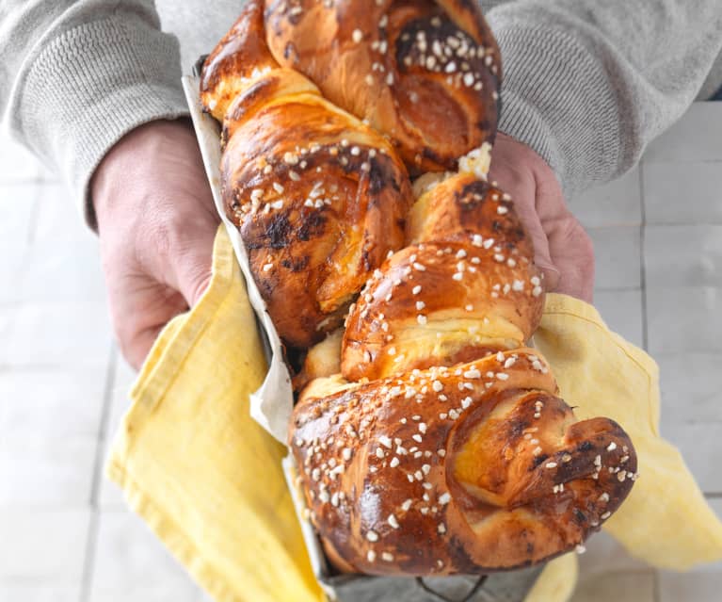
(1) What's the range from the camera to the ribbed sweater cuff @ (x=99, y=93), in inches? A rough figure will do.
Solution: 25
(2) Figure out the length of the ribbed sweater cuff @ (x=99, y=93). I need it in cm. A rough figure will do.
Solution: 9
